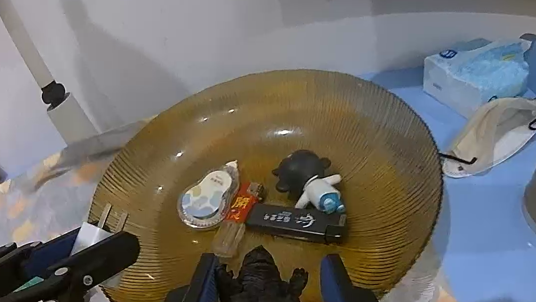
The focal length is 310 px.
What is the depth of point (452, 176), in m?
0.252
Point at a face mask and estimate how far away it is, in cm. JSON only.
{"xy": [493, 139], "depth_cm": 24.5}
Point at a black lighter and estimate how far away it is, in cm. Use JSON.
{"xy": [296, 222], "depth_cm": 24.1}
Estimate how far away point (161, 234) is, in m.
0.260
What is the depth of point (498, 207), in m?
0.216
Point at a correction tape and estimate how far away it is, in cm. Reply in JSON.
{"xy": [206, 201], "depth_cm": 27.4}
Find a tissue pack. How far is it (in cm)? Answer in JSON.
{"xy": [474, 73], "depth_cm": 27.9}
